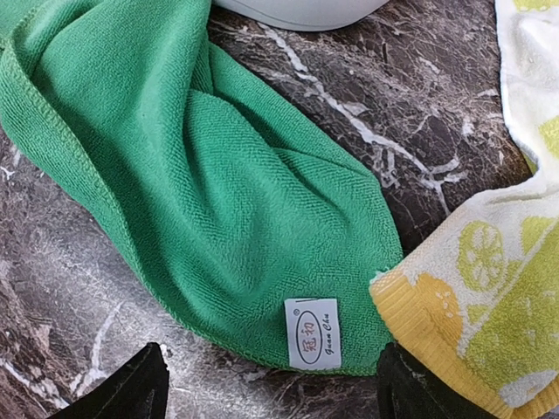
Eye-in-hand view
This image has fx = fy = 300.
Identify the one closer to the camera: the point at <38, 98> or the point at <212, 65>.
the point at <38, 98>

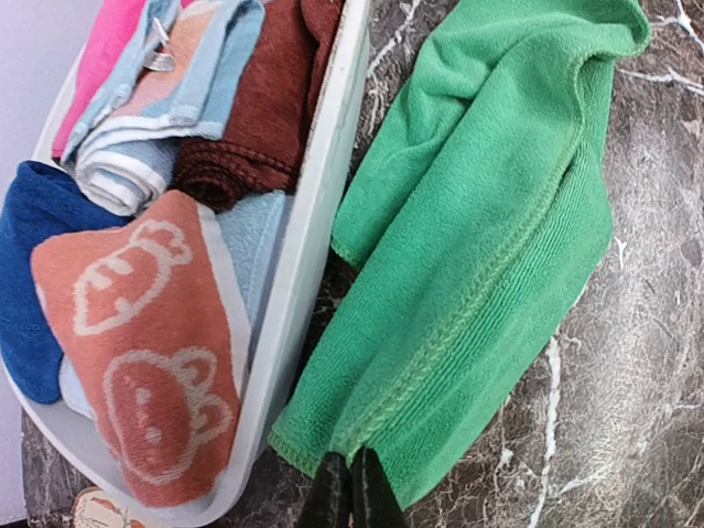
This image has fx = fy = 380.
Identify the one closer to the camera: the point at <132, 51> or the point at <175, 413>.
the point at <175, 413>

